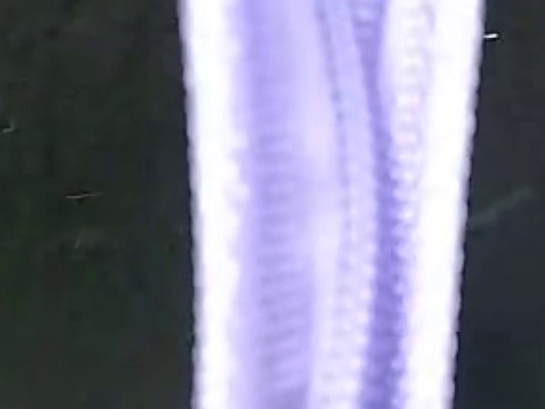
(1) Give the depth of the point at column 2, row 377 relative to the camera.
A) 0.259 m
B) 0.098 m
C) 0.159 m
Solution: A
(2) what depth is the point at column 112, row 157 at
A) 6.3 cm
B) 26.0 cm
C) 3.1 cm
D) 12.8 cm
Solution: B
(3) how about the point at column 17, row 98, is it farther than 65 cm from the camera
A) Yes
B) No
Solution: B
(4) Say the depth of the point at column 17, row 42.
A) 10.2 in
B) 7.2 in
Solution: A
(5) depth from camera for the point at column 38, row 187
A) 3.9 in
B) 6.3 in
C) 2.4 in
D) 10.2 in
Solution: D
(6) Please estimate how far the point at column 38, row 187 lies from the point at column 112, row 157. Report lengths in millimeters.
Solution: 22 mm
